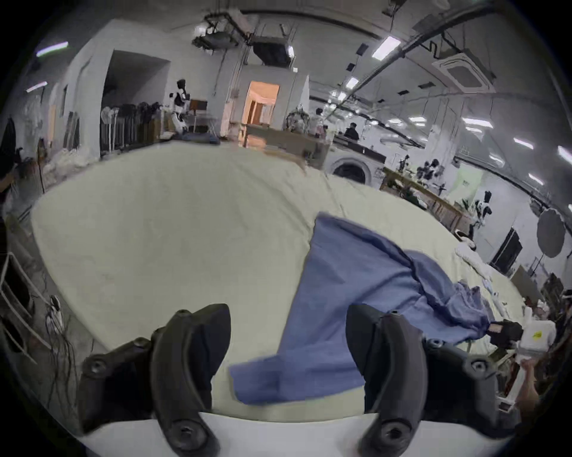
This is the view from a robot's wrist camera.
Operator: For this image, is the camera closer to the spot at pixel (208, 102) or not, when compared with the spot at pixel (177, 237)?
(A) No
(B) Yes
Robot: A
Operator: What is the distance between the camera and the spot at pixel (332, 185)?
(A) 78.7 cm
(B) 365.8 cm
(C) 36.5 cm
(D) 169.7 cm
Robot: A
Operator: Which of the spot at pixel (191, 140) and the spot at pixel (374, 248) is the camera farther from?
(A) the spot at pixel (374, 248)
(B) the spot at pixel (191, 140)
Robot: B
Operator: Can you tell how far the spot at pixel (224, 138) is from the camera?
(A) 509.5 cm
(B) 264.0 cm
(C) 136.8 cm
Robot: A
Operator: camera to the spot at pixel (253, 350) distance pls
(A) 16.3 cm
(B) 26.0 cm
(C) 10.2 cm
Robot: A
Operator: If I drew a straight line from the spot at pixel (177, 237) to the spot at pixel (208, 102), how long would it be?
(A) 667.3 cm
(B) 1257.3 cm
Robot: A
